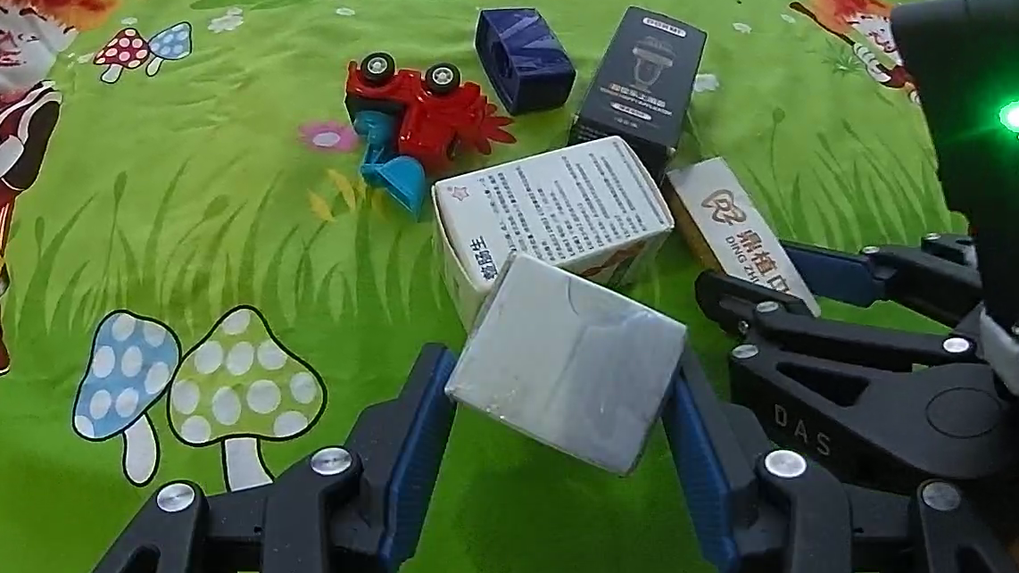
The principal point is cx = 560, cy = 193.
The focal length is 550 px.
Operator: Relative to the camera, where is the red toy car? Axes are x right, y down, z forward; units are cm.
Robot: (-4.9, -3.4, 19.6)
